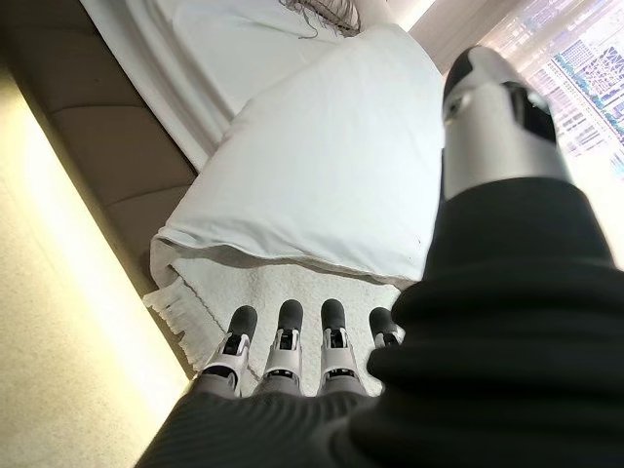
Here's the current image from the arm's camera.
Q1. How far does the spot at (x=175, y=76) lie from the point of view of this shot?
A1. 58.3 centimetres

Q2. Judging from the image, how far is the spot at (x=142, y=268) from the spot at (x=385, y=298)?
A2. 37.9 centimetres

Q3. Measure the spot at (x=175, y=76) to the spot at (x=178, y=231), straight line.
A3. 36.1 centimetres

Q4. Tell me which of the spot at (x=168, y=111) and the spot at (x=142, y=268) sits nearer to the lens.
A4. The spot at (x=142, y=268)

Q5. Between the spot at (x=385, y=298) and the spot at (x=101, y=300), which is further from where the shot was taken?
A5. The spot at (x=101, y=300)

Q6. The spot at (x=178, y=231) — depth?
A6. 40.5 centimetres

